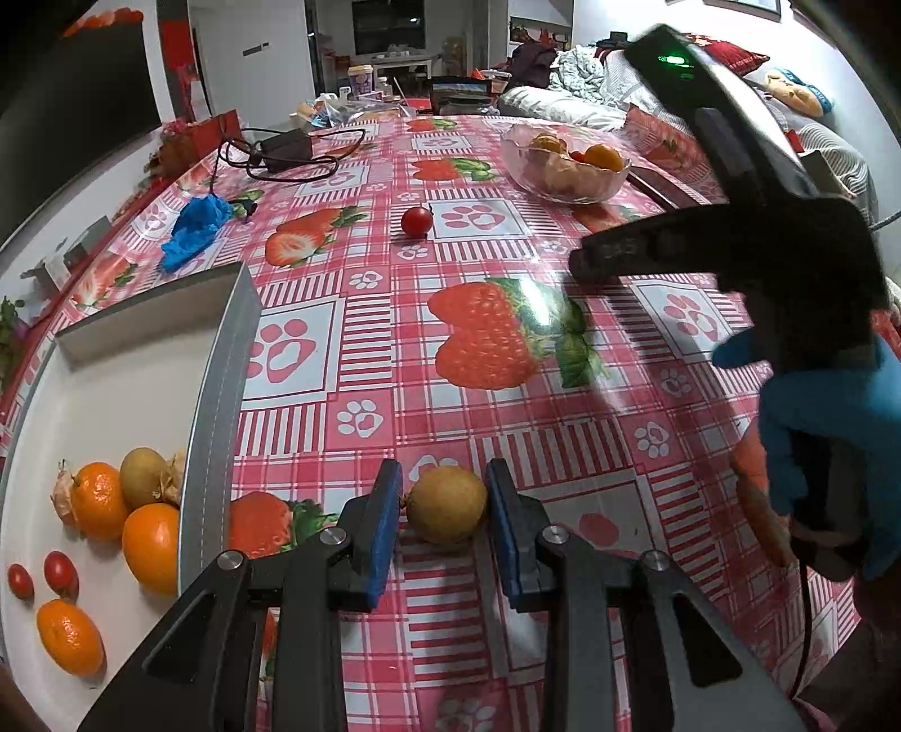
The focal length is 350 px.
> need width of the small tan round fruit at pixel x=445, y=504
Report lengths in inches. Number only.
0.9
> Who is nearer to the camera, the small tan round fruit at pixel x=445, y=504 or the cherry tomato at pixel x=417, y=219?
small tan round fruit
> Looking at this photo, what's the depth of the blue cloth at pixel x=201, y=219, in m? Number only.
0.247
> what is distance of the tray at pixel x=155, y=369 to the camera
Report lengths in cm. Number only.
15.8
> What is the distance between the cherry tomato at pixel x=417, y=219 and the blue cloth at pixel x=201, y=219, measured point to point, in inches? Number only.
8.8
